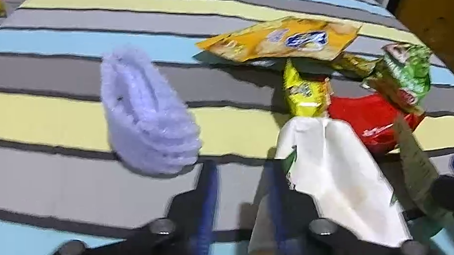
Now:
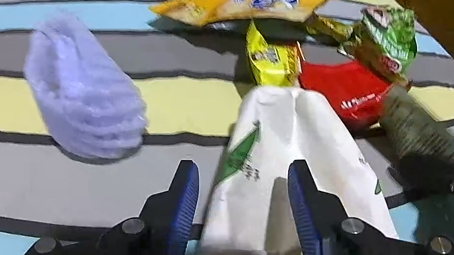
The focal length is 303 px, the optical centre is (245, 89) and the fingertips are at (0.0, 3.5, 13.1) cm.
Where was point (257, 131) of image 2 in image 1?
[295, 153]
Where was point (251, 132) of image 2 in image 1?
[289, 154]
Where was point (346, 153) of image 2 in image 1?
[367, 174]
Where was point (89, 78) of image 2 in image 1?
[159, 105]
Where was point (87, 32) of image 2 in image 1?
[151, 64]
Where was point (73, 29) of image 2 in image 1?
[140, 62]
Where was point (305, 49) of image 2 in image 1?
[333, 84]
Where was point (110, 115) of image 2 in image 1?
[175, 137]
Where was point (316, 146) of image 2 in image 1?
[342, 168]
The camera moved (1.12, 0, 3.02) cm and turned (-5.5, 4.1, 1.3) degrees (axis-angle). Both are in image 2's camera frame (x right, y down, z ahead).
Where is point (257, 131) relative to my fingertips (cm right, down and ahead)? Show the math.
Same point in image 1: (295, 153)
Lens distortion: too large to triangulate
Depth: about 13.9 cm
Right of the camera = (x - centre x) * depth / focal length = (257 - 245) * 13.9 / 303 = 0.6 cm
Down from the camera = (y - centre y) * depth / focal length = (131 - 89) * 13.9 / 303 = 1.9 cm
From the fingertips = (right, down, depth) - fingertips = (0.6, 1.9, 13.9) - (0.0, 3.5, 13.1) = (0.6, -1.6, 0.8) cm
Between the fingers? maybe
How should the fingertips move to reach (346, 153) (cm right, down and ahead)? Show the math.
Same point in image 1: (367, 174)
Lens distortion: too large to triangulate
Depth: about 12.8 cm
Right of the camera: about 4.5 cm
Down from the camera: about 2.9 cm
From the fingertips = (right, down, depth) - fingertips = (4.5, 2.9, 12.8) - (0.0, 3.5, 13.1) = (4.5, -0.6, -0.3) cm
Between the fingers? maybe
